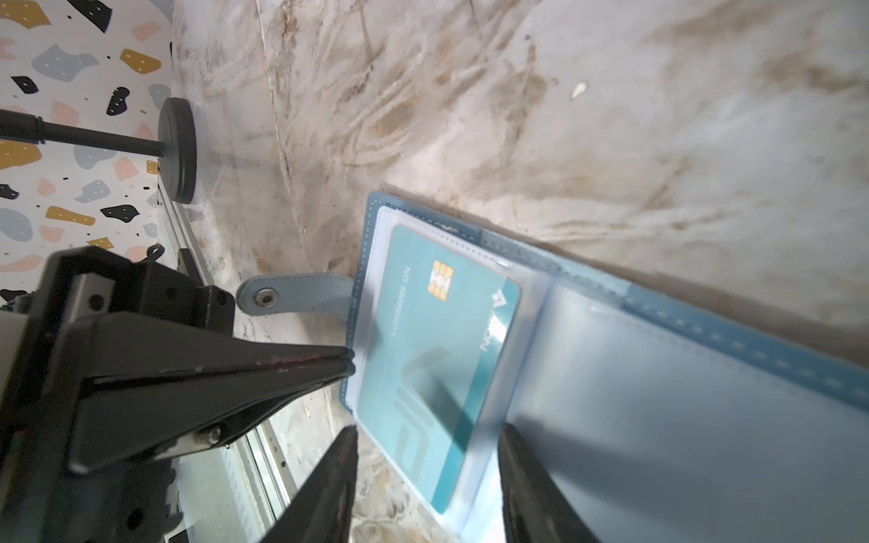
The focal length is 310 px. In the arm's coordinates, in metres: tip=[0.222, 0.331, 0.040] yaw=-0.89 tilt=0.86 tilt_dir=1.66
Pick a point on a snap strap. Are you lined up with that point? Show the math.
Snap strap: pixel (291, 296)
Where the gripper would land if lowered vertically: (449, 426)
Error right in the picture ≈ -0.073 m
Error up in the picture ≈ 0.037 m
Picture right, in the arm's axes = (cos(yaw), sin(yaw)) = (cos(-0.89), sin(-0.89)) = (0.629, -0.777)
Picture up, in the arm's axes = (-sin(yaw), cos(yaw)) = (0.777, 0.629)
Move = error right * picture right + error up * picture up = -0.073 * (0.629, -0.777) + 0.037 * (0.777, 0.629) = (-0.017, 0.080) m
Target = tip + move = (0.222, 0.331) + (-0.017, 0.080) = (0.205, 0.411) m
Distance to move = sqrt((-0.017)^2 + 0.080^2) = 0.082 m
Lined up (within 0.02 m)? 0.082 >= 0.02, so no
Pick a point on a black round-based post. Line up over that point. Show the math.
Black round-based post: pixel (176, 150)
Where the gripper would land if lowered vertically: (449, 426)
Error right in the picture ≈ -0.361 m
Error up in the picture ≈ 0.163 m
Picture right, in the arm's axes = (cos(yaw), sin(yaw)) = (cos(-0.89), sin(-0.89)) = (0.629, -0.777)
Picture up, in the arm's axes = (-sin(yaw), cos(yaw)) = (0.777, 0.629)
Move = error right * picture right + error up * picture up = -0.361 * (0.629, -0.777) + 0.163 * (0.777, 0.629) = (-0.100, 0.383) m
Target = tip + move = (0.222, 0.331) + (-0.100, 0.383) = (0.122, 0.714) m
Distance to move = sqrt((-0.100)^2 + 0.383^2) = 0.396 m
Lined up before moving (within 0.02 m)? 0.396 >= 0.02, so no
